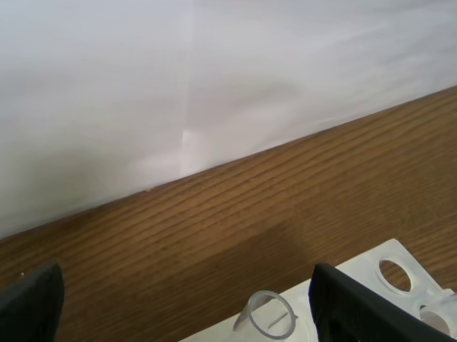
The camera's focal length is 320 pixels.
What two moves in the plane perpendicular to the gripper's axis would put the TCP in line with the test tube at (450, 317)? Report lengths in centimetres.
Aligning the claw with the test tube at (450, 317) in the gripper's own frame takes 11.2 centimetres right and 4.4 centimetres down.

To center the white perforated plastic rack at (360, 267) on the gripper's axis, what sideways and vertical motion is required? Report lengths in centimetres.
Move the gripper 8.1 centimetres right and 3.5 centimetres down.

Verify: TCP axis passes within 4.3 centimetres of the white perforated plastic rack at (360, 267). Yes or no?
No.

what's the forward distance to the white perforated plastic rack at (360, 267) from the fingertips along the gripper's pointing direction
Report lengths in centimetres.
Approximately 4.8 centimetres.

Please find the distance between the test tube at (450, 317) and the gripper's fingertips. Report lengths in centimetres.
12.4 centimetres away.

